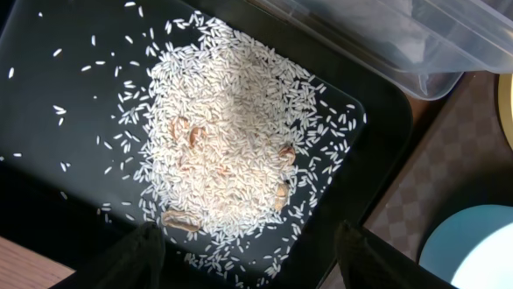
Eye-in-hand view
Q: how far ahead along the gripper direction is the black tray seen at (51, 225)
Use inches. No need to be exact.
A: 3 in
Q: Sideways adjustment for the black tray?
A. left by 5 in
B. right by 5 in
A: A. left by 5 in
